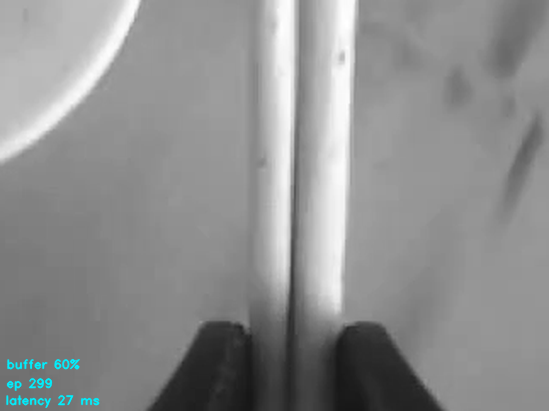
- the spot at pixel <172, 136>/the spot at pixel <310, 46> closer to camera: the spot at pixel <310, 46>
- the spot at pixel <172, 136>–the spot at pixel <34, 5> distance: 5.0 centimetres
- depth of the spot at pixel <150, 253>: 24.0 centimetres
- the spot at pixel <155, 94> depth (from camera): 23.3 centimetres
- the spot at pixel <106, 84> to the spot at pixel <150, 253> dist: 4.9 centimetres
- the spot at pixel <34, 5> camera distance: 21.8 centimetres
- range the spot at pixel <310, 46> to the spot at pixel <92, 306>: 16.3 centimetres
